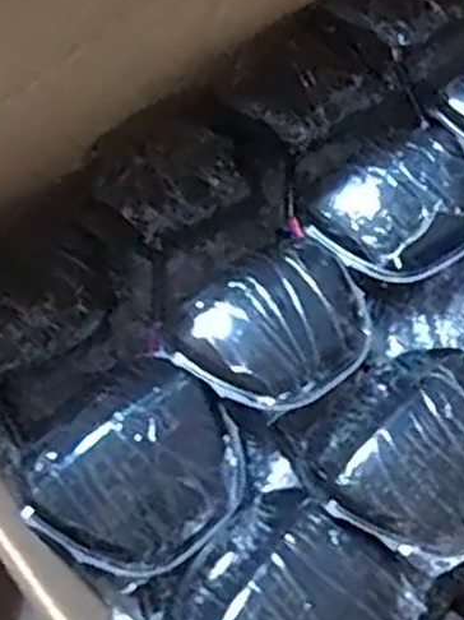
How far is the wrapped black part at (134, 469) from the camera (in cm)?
50.2
